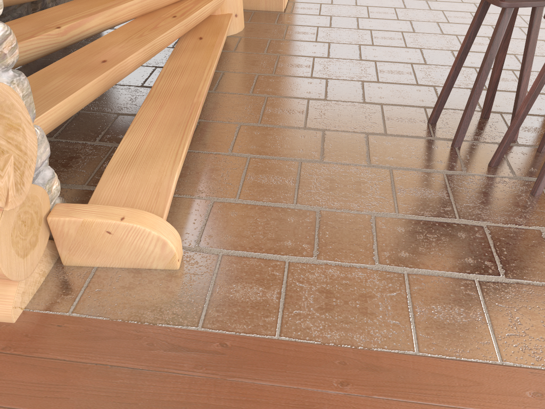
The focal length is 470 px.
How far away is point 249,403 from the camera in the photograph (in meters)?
1.57

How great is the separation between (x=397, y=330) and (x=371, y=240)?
507 mm

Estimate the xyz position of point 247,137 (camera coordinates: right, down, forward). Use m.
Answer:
(-0.16, -0.42, 2.94)

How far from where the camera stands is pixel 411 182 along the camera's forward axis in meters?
2.60

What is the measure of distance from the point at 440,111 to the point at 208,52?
5.64 feet

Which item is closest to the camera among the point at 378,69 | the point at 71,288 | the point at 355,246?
the point at 71,288

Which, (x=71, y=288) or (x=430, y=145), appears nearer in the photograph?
(x=71, y=288)

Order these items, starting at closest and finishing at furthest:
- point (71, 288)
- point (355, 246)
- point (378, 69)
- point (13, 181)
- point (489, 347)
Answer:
point (13, 181)
point (489, 347)
point (71, 288)
point (355, 246)
point (378, 69)

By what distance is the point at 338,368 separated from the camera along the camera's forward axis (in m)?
1.68

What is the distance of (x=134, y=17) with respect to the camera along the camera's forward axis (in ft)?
11.2

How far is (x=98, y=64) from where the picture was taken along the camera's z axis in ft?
8.71

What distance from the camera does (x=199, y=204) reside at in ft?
7.89

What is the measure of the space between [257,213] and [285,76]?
170 centimetres

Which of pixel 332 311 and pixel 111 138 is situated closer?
pixel 332 311

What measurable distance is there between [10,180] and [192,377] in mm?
903

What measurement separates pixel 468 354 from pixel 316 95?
86.8 inches

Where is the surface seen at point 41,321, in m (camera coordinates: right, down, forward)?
(-0.89, 0.45, 1.81)

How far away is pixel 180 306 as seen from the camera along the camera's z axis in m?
1.89

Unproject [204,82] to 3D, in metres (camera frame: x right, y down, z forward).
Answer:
(-0.45, -0.80, 3.11)

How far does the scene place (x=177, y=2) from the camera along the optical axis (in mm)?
3842

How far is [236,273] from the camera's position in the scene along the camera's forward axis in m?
2.03

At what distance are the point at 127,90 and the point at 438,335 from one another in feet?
8.86
